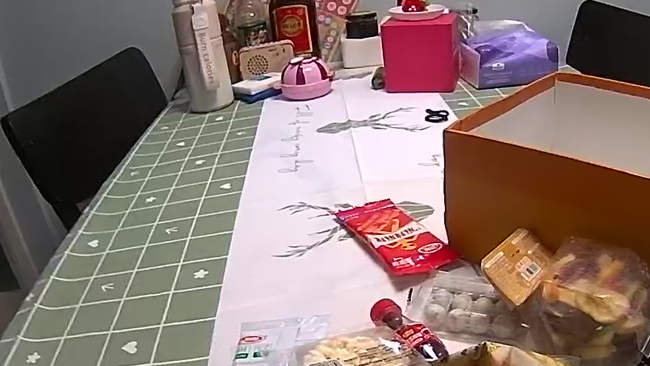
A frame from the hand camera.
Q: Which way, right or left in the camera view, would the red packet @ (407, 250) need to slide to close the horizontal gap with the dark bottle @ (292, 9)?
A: left
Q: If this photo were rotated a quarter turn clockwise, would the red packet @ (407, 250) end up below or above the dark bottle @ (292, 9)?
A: below
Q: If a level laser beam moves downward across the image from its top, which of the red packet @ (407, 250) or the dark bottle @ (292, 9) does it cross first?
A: the dark bottle
